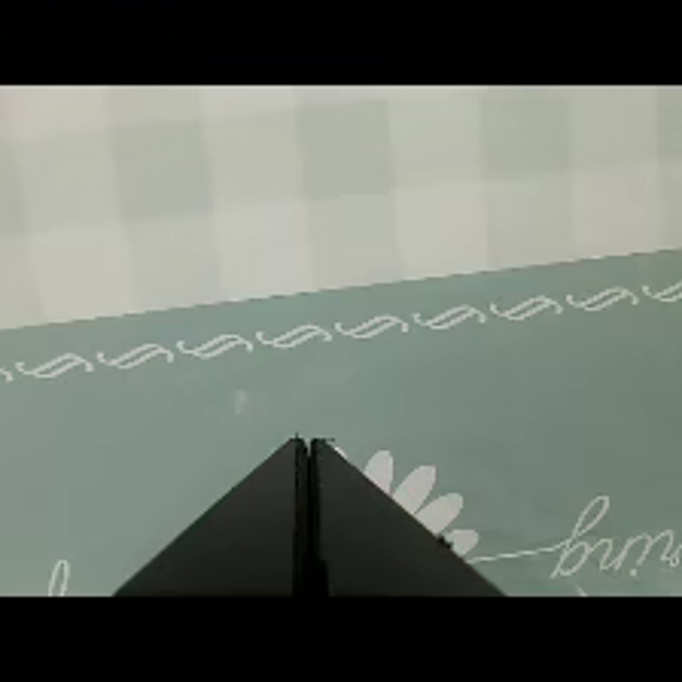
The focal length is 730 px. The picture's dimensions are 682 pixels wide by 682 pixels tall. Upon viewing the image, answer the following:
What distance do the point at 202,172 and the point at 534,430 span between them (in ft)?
0.618

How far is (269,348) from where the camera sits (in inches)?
12.79

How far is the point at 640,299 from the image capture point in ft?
1.092

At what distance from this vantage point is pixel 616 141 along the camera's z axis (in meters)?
0.324

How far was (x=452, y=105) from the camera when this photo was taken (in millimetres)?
317

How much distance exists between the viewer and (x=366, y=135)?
0.316 meters

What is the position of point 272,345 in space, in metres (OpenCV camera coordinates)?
(-0.020, -0.003, 0.325)

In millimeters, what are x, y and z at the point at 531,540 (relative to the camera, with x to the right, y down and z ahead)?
(100, 88, 342)

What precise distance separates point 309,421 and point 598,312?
14.0cm

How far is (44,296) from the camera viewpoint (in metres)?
0.315

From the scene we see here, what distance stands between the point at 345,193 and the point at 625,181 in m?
0.126

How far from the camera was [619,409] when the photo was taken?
33.7 cm

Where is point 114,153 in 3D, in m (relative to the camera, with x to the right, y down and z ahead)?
(-0.086, -0.084, 0.309)

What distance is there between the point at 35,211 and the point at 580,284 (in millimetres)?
241

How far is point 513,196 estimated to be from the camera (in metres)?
0.324

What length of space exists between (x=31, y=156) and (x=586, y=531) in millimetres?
299

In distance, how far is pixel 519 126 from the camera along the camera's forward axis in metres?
0.320

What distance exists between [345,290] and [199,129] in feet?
0.305
